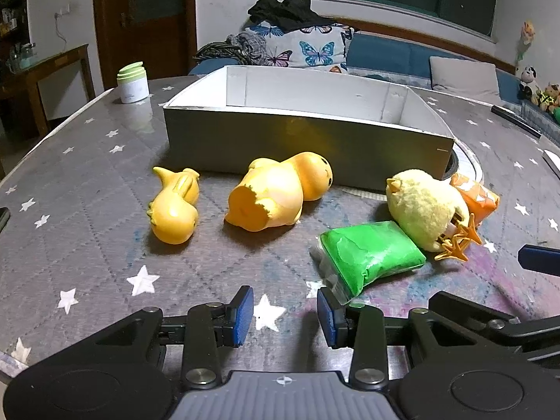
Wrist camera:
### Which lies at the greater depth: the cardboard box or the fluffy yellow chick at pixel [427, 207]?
The cardboard box.

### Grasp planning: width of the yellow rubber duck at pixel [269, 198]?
5.1cm.

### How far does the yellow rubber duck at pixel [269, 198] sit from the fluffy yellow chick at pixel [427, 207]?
11.3cm.

